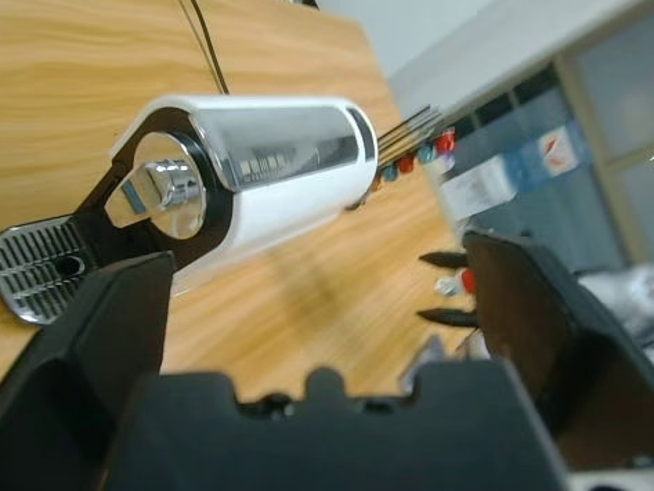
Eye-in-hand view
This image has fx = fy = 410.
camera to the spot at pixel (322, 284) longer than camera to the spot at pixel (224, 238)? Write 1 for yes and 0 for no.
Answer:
1
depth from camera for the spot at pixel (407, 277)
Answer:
Depth: 0.825 meters.
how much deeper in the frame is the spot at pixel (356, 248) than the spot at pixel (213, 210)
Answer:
0.469 meters, approximately.
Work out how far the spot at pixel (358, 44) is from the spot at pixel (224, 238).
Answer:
Approximately 0.899 meters.
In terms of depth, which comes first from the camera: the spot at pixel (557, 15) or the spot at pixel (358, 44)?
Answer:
Pretty sure it's the spot at pixel (358, 44).
